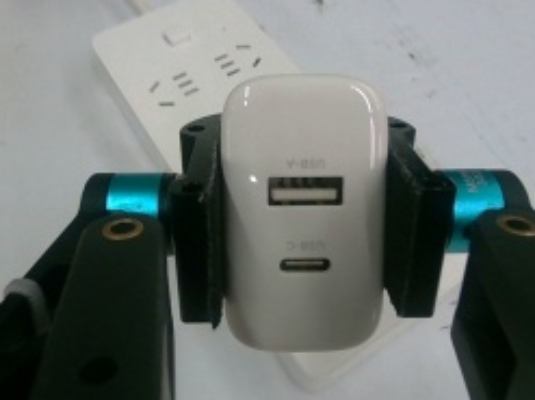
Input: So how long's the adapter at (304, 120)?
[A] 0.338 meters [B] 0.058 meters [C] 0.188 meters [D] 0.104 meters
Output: B
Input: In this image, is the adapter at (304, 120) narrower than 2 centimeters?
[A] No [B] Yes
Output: A
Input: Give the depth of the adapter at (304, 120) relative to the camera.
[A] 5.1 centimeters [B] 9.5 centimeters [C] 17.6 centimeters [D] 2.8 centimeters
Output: B
